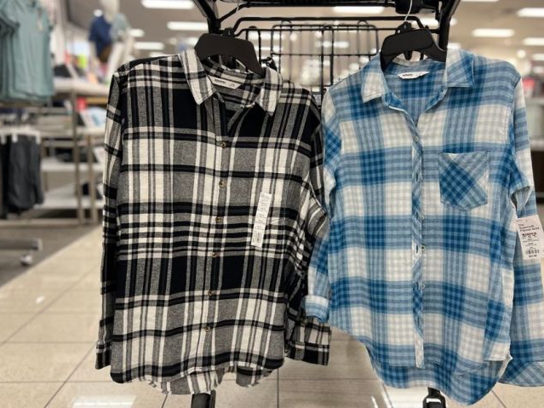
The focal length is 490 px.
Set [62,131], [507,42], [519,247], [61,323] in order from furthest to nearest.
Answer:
[507,42], [62,131], [61,323], [519,247]

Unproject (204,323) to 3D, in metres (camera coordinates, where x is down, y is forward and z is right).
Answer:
(0.33, 1.39, -0.19)

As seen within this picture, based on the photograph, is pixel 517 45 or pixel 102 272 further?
pixel 517 45

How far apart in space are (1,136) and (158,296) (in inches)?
130

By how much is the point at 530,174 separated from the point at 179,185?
0.93 meters

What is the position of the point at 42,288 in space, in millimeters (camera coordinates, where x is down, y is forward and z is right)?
(560, 3385, -1520)

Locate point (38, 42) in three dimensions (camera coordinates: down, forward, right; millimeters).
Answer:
(-1309, 4124, -1878)

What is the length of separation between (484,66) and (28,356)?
2.31 metres

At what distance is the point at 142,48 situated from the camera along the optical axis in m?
16.1

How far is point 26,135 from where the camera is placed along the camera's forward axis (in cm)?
415

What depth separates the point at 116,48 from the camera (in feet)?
19.3

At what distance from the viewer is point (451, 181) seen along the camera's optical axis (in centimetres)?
129

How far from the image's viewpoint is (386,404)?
6.31 feet

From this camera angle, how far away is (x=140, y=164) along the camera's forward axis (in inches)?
51.1

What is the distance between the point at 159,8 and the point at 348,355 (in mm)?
10024

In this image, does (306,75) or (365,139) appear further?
(306,75)

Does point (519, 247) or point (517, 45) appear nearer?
point (519, 247)

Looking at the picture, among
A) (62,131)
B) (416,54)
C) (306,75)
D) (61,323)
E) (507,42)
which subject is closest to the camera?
(416,54)

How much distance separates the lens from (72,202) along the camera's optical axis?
563 cm

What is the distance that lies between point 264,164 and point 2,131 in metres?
3.38

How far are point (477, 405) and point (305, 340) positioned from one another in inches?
35.8

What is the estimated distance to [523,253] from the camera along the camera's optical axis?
1.25m

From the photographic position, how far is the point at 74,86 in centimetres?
495
